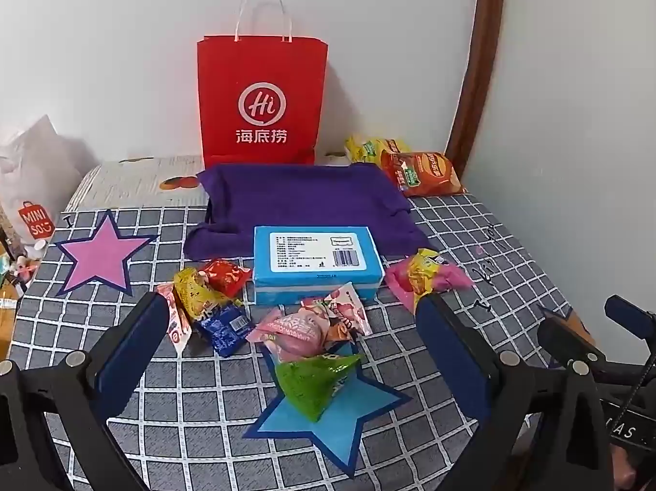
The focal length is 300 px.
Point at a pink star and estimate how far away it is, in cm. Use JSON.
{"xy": [100, 257], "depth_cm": 38.3}
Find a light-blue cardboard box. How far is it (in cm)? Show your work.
Position in the image: (298, 261)
Edges: (254, 266), (382, 266)
Apparent span = 382 - 254 = 128 px
True span ≈ 15.6 cm
Distance = focal length × true span / apparent span = 300 × 15.6 / 128 = 36.6 cm
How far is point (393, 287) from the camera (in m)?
0.389
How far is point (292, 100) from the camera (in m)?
0.512
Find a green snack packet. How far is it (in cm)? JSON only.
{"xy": [310, 383], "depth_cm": 24.5}
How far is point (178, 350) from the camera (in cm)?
27.0
